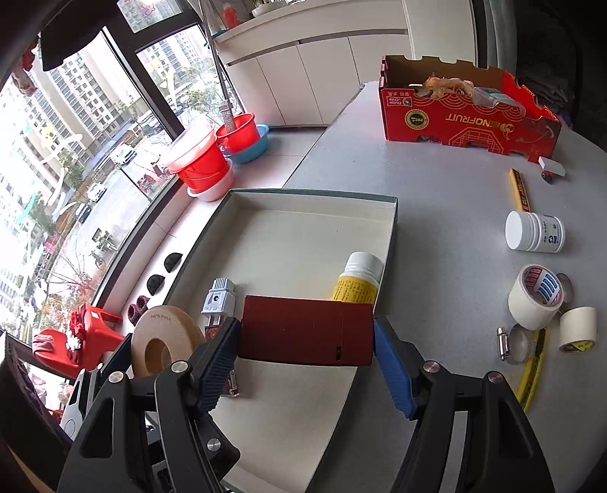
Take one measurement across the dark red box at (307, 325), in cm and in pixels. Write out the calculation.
Physical size ≈ 3.2 cm
Opposite edges: (304, 365), (309, 299)
Size in pixels = √((309 − 304)² + (365 − 299)²) = 66 px
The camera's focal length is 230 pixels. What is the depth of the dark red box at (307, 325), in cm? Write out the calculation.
Depth = focal length × physical size ÷ size in pixels = 230 × 3.2 ÷ 66 = 11.2 cm
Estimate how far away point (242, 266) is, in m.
0.250
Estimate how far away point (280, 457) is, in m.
0.141
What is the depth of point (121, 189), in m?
1.027
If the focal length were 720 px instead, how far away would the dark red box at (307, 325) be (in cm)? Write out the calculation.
Depth = focal length × physical size ÷ size in pixels = 720 × 3.2 ÷ 66 = 34.9 cm
